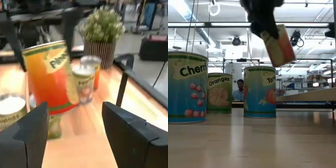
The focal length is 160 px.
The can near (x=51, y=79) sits 10 cm from the gripper's fingertips.
